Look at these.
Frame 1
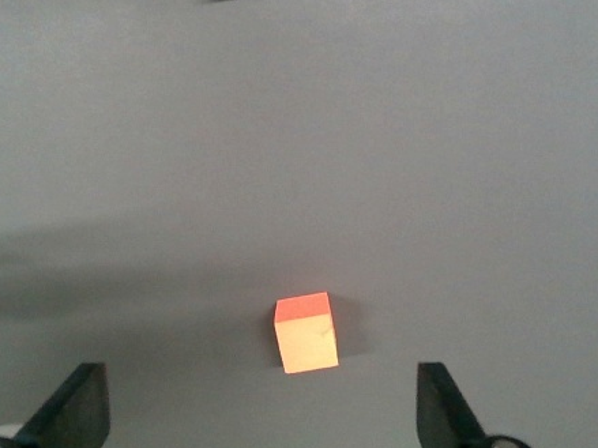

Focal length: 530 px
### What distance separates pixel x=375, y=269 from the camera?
approx. 62.0 cm

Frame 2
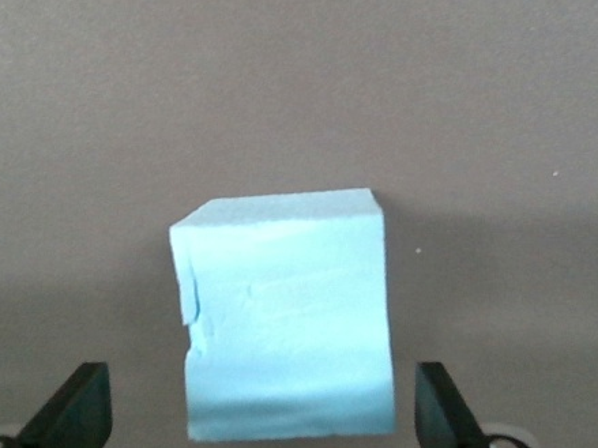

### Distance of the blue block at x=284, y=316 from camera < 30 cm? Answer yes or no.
yes

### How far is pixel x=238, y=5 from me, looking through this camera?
approx. 18.5 cm

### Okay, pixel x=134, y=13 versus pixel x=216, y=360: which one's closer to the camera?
pixel x=216, y=360

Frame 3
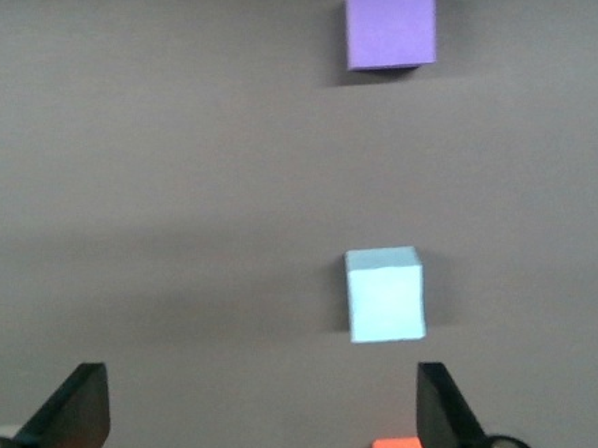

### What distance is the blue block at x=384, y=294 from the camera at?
approx. 42.7 cm

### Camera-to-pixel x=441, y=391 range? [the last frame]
approx. 13.3 cm

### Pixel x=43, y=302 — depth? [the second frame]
approx. 20.6 cm

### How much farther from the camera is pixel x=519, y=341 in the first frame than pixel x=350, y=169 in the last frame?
17.3 cm

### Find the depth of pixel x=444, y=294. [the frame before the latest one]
approx. 20.4 cm

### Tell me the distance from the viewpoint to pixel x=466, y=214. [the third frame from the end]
approx. 60.2 cm

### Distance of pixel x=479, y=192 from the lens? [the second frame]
approx. 19.6 cm

